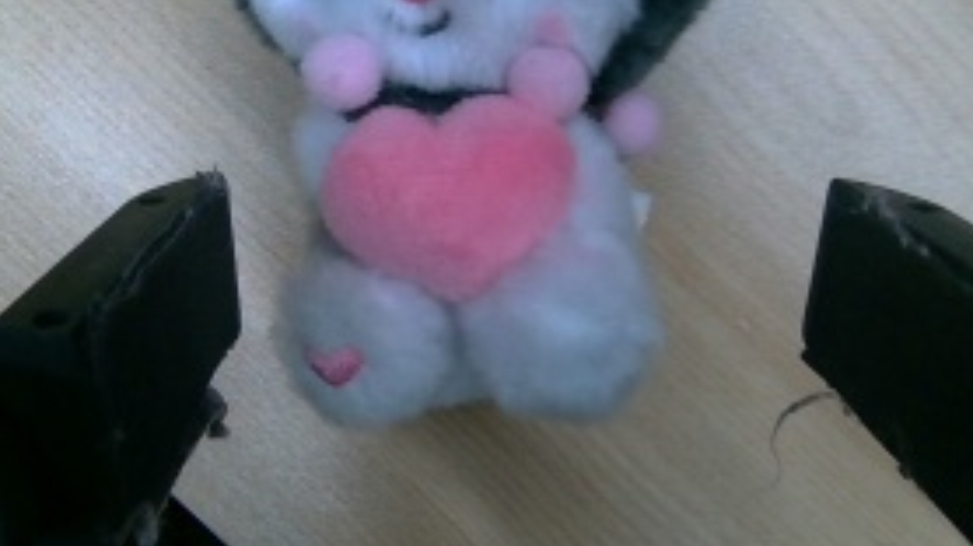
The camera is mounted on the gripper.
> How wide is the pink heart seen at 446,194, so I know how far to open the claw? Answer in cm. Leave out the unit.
2.9
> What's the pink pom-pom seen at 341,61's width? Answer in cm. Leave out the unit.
1.1
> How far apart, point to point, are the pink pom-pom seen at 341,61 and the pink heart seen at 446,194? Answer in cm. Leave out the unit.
2.4
